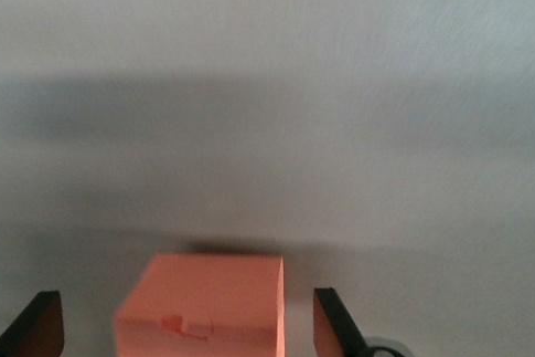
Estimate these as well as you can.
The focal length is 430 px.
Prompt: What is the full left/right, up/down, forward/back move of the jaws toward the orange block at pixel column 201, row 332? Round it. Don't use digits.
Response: right by one centimetre, down by zero centimetres, back by two centimetres

